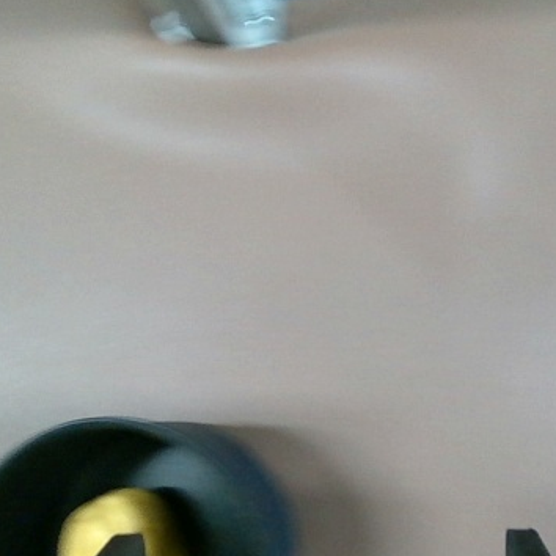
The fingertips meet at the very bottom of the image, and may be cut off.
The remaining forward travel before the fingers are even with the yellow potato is 16.7 cm.
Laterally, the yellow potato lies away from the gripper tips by 12.3 cm left.
